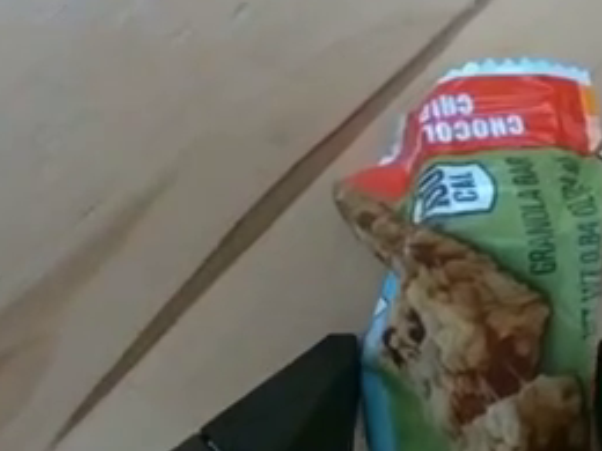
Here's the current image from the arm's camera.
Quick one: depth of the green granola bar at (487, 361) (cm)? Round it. About 9 cm.
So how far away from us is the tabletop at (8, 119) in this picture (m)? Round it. About 0.10 m.
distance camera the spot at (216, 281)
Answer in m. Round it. About 0.11 m.
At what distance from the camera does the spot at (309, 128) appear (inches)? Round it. About 4 in.
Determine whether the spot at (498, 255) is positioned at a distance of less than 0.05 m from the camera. No.
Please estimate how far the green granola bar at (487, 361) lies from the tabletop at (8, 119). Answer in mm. About 68 mm.
